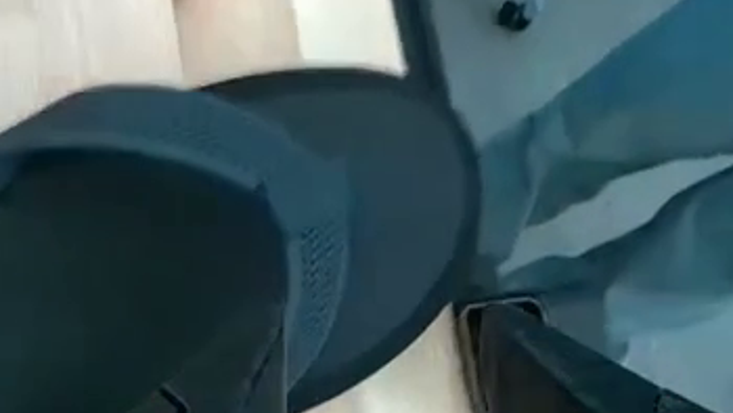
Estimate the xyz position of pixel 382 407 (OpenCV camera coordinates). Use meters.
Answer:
(0.005, 0.071, 0.239)

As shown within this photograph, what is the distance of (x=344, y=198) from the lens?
216 mm

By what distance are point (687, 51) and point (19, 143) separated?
0.684m

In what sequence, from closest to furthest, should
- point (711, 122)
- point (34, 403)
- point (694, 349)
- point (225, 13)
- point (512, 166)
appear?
point (34, 403) < point (225, 13) < point (711, 122) < point (512, 166) < point (694, 349)

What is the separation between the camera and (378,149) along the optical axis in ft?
0.776

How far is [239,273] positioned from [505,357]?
11.1 cm

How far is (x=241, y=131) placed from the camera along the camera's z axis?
17.8 centimetres

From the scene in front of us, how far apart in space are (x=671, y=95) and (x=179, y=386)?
29.08 inches

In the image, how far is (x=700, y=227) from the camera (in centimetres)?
75.2

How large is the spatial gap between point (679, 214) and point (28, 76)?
0.737 meters

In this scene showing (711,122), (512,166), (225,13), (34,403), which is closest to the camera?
(34,403)

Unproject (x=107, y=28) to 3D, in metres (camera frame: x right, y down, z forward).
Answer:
(-0.089, -0.061, 0.226)

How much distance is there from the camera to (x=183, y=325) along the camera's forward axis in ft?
0.630

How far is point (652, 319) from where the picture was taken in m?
0.849

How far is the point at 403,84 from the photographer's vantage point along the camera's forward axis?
24.9 cm

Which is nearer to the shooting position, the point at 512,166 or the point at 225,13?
the point at 225,13

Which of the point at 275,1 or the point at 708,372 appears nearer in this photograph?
the point at 275,1

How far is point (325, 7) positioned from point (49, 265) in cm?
14.5

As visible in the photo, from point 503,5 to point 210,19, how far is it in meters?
1.248

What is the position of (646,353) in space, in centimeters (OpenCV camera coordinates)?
(54.8, 28.9, 136.8)

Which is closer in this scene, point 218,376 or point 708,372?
point 218,376

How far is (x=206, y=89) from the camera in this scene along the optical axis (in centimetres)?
22.6

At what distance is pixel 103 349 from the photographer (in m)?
0.187
